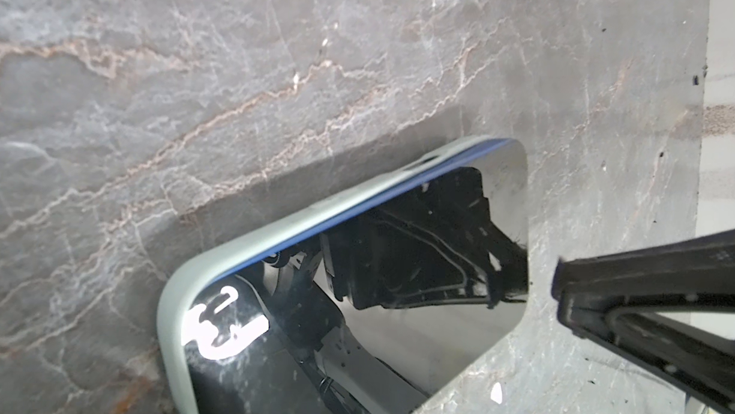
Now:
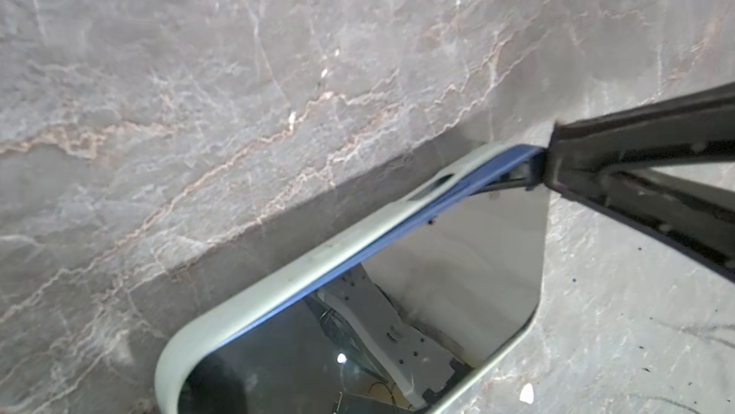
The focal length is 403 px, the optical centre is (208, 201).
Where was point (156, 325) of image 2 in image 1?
[161, 267]
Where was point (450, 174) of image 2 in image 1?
[435, 156]
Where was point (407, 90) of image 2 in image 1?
[393, 74]
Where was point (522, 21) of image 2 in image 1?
[483, 33]
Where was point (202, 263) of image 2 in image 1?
[209, 208]
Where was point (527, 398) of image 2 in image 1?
[497, 397]
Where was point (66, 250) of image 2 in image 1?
[78, 169]
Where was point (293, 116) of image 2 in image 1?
[297, 77]
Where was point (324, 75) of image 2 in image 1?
[324, 44]
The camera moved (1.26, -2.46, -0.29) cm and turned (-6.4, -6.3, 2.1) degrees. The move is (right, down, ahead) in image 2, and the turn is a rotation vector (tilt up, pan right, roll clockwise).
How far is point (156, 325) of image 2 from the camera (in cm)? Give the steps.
Same point in image 1: (161, 267)
Lens distortion: small, but non-square pixels can throw off triangulation
Depth ≈ 9.9 cm
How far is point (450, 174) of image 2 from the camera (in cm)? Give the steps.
Same point in image 1: (435, 156)
Lens distortion: small
Corrected for the turn = (435, 156) rotated by (6.4, 6.3, -2.1) degrees = (500, 94)
Parallax in y = 94 - 174 = -80 px
Pixels from centre = 94 - 201 = -107 px
Depth = (focal length × move down - pixels from centre × move ahead) / parallax = (403 × (-2.46) - (-107) × (-0.29)) / (-80) = (-991.38 - 31.03) / (-80) = -1022.41 / (-80) = 12.8 cm
